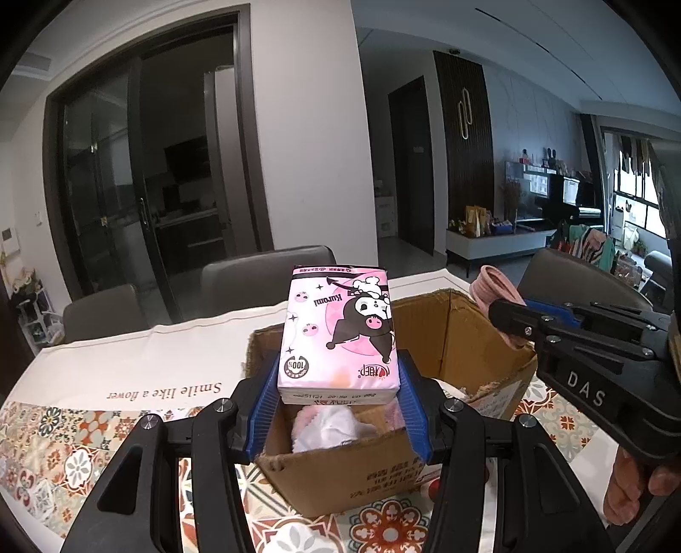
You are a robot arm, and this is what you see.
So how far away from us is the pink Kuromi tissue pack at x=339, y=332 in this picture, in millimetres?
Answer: ~114 mm.
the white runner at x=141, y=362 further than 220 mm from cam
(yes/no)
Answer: Yes.
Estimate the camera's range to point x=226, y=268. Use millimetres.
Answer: ~629 mm.
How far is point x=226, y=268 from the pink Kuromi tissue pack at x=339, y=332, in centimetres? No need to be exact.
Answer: ~59 cm.
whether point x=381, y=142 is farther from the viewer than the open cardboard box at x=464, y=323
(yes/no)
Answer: Yes.
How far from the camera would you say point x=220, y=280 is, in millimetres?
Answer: ~626 mm.
